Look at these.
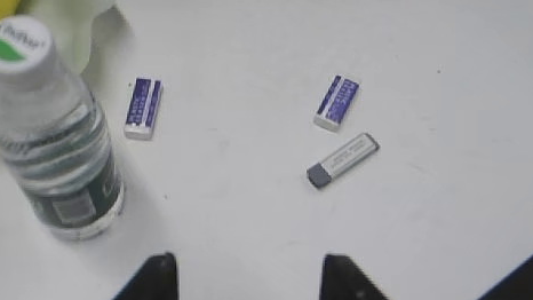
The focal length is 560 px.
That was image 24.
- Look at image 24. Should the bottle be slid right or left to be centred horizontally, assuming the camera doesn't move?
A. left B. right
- B
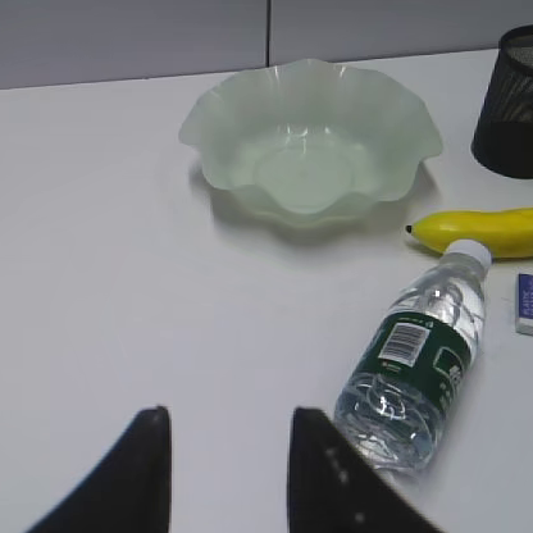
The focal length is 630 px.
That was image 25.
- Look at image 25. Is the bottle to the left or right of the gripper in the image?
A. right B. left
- A
